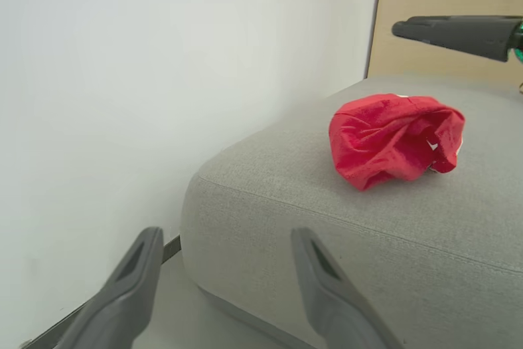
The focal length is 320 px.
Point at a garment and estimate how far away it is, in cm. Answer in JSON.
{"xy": [392, 137], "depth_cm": 38.8}
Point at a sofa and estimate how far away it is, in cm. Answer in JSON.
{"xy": [406, 240], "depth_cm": 36.4}
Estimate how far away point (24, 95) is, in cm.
48.5
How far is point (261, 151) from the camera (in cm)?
54.3
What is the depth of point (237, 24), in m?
0.828
